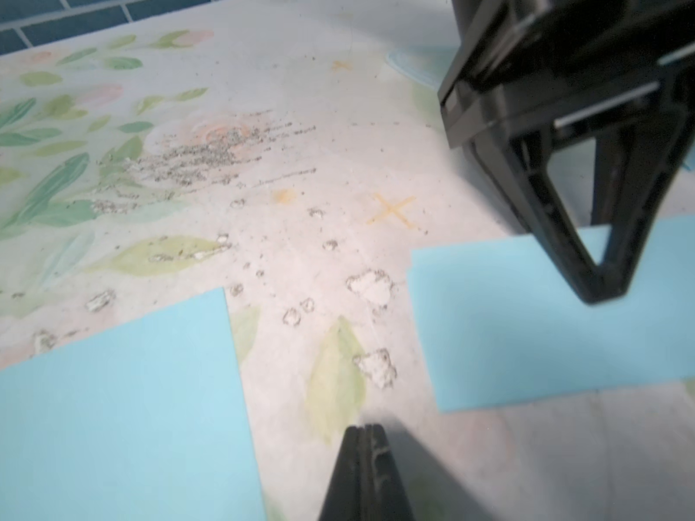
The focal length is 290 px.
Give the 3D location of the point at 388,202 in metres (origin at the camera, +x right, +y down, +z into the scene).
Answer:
(0.024, -0.031, 0.167)

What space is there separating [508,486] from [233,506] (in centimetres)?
8.7

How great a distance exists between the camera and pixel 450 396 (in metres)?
0.105

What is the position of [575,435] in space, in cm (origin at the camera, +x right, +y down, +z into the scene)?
(7.7, 5.5, 9.5)

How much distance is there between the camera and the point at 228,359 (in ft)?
0.392

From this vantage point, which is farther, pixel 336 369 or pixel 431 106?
pixel 431 106

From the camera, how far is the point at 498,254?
0.138 meters

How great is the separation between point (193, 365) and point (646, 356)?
178 mm

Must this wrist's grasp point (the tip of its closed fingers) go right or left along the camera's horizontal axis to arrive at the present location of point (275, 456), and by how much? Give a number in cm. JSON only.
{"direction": "left", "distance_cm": 2.8}

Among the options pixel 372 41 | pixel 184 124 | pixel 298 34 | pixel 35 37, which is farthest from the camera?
pixel 35 37

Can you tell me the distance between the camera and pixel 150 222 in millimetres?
170

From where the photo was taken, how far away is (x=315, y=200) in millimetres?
171

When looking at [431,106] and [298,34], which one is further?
[298,34]

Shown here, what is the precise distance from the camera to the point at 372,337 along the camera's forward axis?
0.395 feet

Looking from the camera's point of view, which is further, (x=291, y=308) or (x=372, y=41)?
(x=372, y=41)

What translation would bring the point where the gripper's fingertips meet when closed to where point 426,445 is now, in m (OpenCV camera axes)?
(0.023, 0.005, 0.003)

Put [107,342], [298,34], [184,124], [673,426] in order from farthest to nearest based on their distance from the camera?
[298,34] → [184,124] → [107,342] → [673,426]

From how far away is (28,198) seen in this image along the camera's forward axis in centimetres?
18.9

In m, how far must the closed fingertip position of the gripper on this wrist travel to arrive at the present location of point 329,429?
0.013

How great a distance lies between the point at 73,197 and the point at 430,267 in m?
0.217

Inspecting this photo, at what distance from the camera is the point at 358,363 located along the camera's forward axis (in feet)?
0.377

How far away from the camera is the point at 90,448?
0.343ft

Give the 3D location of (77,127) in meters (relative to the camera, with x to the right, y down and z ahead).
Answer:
(-0.208, -0.095, 0.236)

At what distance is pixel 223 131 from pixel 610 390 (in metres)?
0.258

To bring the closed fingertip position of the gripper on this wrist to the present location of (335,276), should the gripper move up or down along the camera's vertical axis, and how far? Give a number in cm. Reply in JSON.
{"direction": "up", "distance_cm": 4.6}

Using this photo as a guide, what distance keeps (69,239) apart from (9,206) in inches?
2.35

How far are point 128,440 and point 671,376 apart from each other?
0.655 feet
